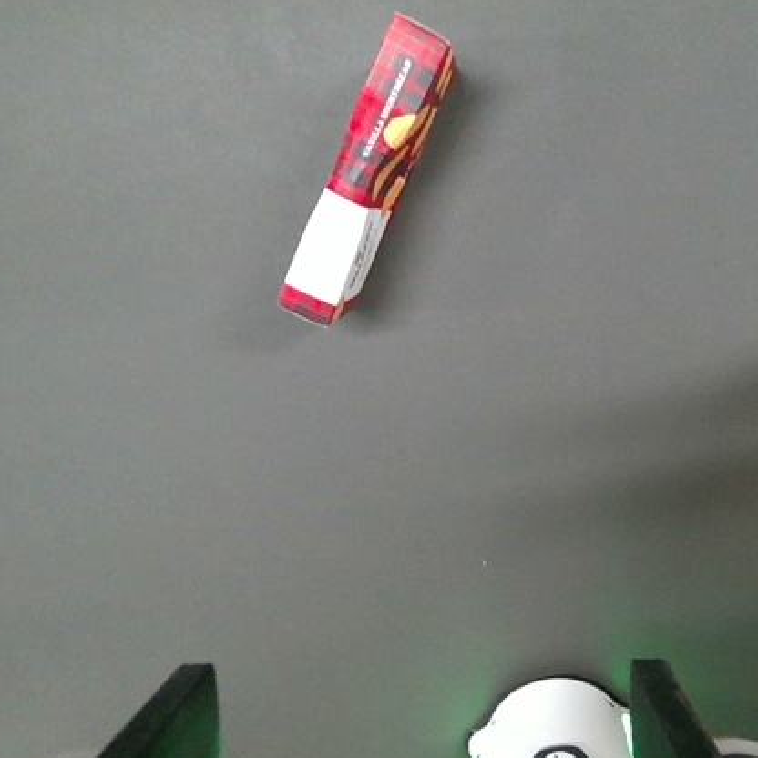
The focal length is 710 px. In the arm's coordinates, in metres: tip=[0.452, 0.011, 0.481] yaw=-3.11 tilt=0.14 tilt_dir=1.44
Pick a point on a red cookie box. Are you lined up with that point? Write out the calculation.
Red cookie box: at (367, 170)
Where the gripper would land: (466, 337)
Gap right in the picture ≈ -0.063 m
Gap up in the picture ≈ 0.131 m
Picture right, in the arm's axes = (cos(yaw), sin(yaw)) = (cos(-3.11), sin(-3.11)) = (-1.000, -0.032)
Picture up, in the arm's axes = (-sin(yaw), cos(yaw)) = (0.032, -1.000)
Move = gap right * picture right + gap up * picture up = -0.063 * (-1.000, -0.032) + 0.131 * (0.032, -1.000) = (0.067, -0.129) m
Goal = tip + move = (0.452, 0.011) + (0.067, -0.129) = (0.519, -0.118) m
Distance to move = sqrt(0.067^2 + (-0.129)^2) = 0.145 m
Lined up (within 0.02 m)? 0.145 >= 0.02, so no
